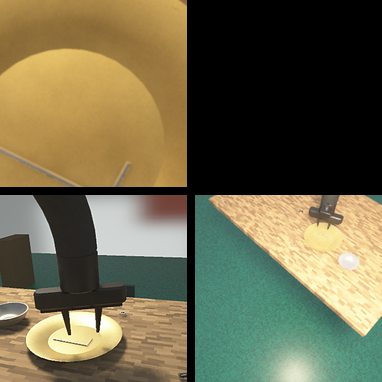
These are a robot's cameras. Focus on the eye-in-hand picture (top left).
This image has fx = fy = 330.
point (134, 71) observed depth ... 6.7 in
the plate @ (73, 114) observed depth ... 6.7 in
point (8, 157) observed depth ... 6.8 in
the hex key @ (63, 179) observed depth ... 6.8 in
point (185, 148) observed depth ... 6.8 in
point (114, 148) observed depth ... 6.9 in
